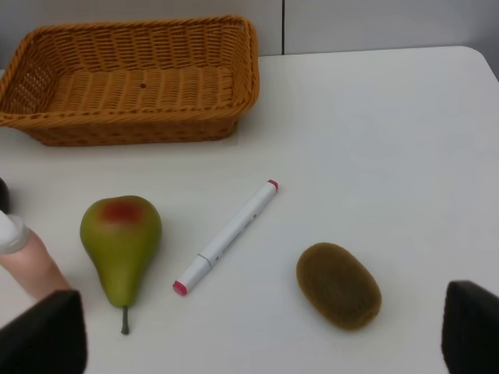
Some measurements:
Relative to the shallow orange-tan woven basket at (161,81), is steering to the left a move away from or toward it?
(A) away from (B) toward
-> (B) toward
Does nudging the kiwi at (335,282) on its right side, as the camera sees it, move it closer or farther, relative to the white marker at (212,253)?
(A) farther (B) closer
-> (B) closer
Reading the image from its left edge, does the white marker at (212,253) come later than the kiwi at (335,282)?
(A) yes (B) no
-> (B) no
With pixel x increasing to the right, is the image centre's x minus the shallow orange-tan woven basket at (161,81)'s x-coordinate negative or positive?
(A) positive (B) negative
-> (A) positive
